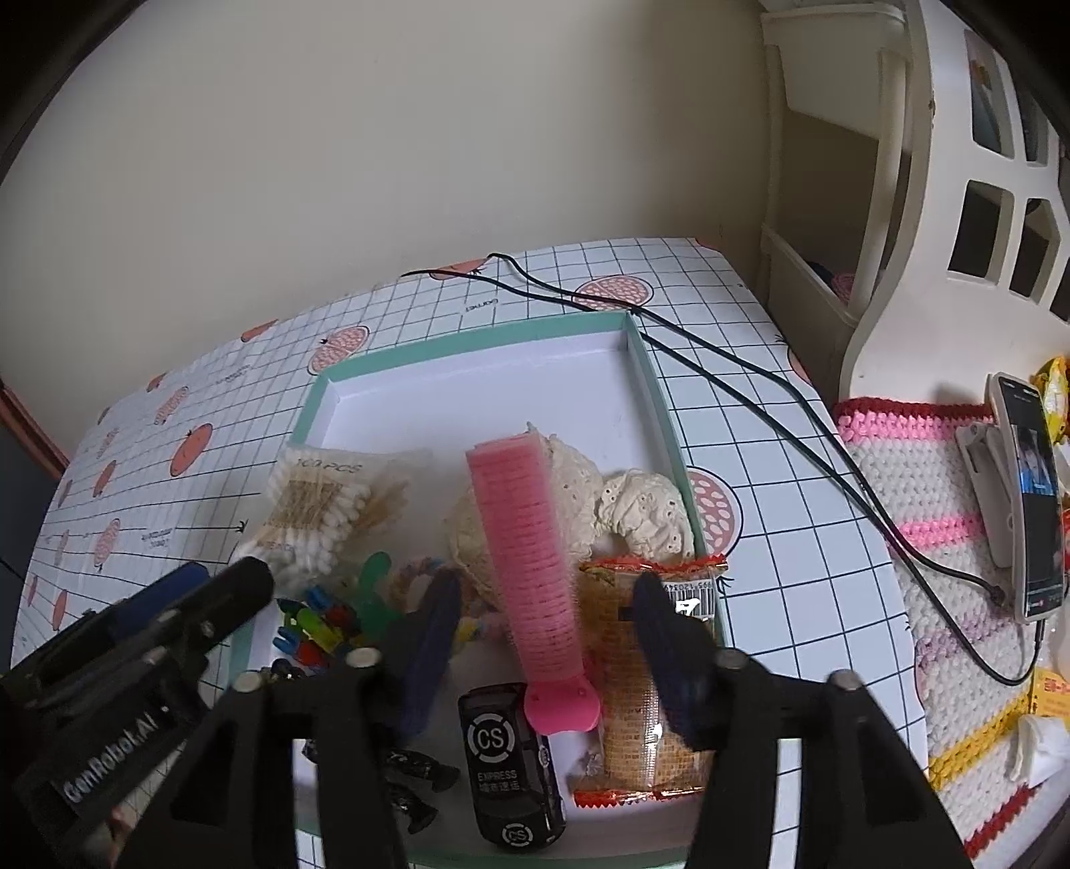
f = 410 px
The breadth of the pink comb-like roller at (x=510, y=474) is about 2.2 cm.
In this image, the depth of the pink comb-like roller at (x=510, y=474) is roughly 11.3 cm.
